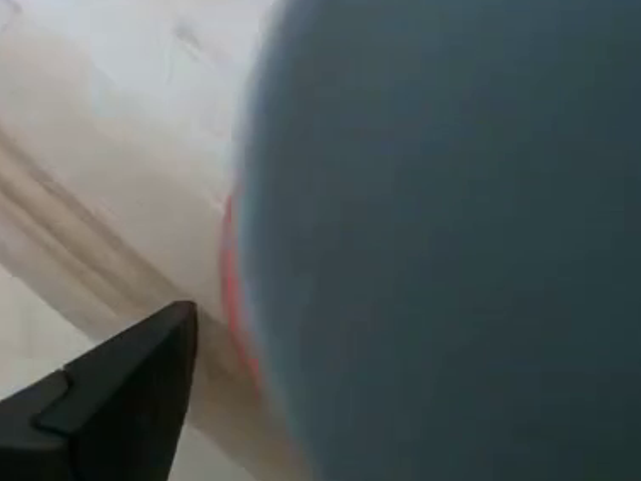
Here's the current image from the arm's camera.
distance from camera to the point at (310, 5)? Round it.
Answer:
Maybe 0.12m.
How much farther into the scene does the point at (165, 5) lie than the point at (599, 398)? Round it.
Answer:
The point at (165, 5) is farther by 0.04m.
What's the spatial distance between the point at (599, 398) and the point at (310, 5)? Round it.
Answer:
Around 0.09m.
